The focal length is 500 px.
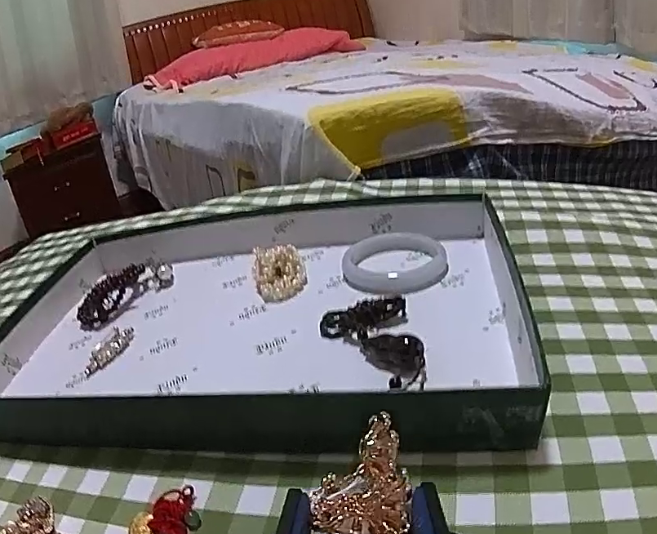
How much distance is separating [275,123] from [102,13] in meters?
2.012

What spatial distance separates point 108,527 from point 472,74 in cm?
90.6

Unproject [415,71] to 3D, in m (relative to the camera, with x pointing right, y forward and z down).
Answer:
(0.163, 0.937, -0.397)

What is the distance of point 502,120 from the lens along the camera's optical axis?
2.219 feet

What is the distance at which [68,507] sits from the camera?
0.624 ft

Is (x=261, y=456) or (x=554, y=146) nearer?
(x=261, y=456)

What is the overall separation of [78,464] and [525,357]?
22.3cm

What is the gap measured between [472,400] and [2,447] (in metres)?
0.258

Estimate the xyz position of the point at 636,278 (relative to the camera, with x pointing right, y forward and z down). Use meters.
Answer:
(0.202, 0.288, -0.002)

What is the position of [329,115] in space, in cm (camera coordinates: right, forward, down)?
(-0.1, 58.2, -18.3)

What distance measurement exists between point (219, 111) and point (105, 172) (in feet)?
4.818

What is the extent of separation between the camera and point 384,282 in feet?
0.994

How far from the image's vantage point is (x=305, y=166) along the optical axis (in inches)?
23.21

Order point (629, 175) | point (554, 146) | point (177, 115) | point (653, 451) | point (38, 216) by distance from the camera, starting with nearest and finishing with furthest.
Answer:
point (653, 451)
point (554, 146)
point (629, 175)
point (177, 115)
point (38, 216)

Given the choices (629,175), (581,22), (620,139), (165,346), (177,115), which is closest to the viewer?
(165,346)

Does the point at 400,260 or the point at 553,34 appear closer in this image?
the point at 400,260

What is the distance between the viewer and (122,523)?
0.179 m

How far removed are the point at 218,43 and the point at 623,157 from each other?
6.164 ft

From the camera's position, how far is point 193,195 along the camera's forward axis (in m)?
1.152

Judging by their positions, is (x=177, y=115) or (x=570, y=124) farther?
(x=177, y=115)

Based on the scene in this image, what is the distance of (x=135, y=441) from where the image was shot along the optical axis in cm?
21.5

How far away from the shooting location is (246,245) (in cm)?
39.0

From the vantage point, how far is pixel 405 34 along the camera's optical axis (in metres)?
2.535
